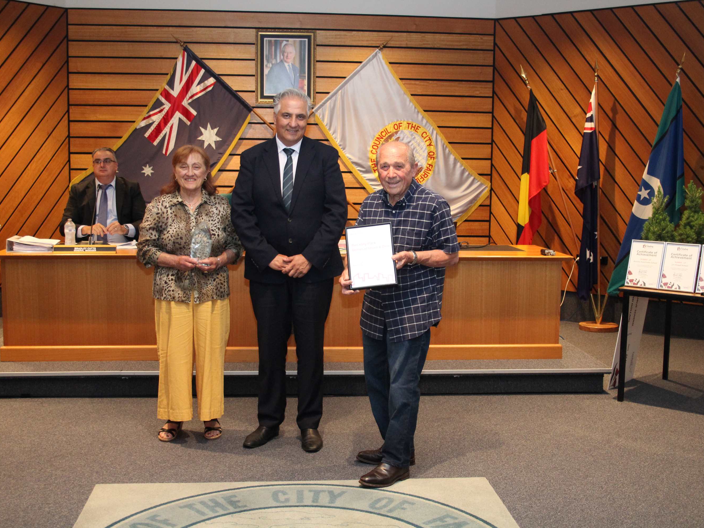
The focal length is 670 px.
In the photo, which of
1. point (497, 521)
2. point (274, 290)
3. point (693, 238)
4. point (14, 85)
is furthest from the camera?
point (14, 85)

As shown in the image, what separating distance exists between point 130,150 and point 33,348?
283cm

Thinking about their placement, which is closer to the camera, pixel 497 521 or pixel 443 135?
pixel 497 521

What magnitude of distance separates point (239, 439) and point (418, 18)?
194 inches

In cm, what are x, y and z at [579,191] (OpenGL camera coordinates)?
(208, 67, -615)

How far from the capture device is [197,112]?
6.60m

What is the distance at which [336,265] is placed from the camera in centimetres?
337

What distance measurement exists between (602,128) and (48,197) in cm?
543

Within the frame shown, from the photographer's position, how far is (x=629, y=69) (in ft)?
20.5

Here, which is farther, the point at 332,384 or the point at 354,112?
the point at 354,112

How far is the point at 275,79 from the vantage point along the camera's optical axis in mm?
6678

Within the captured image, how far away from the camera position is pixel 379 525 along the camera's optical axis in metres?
2.55

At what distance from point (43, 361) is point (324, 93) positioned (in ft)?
12.6

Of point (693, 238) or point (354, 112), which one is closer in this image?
point (693, 238)

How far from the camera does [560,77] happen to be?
6554mm

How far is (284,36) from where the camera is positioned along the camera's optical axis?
6644mm

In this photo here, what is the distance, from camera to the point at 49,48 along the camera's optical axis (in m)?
6.52

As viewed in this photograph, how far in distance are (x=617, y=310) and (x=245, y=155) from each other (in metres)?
4.51

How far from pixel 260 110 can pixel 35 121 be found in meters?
2.18

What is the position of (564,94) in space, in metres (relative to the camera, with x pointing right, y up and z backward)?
(2.07, 1.65, -6.55)

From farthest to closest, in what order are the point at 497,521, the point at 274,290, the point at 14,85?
the point at 14,85 > the point at 274,290 > the point at 497,521

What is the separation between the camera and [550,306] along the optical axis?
451 centimetres

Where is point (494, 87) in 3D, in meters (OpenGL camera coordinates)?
(1.47, 1.82, -6.94)
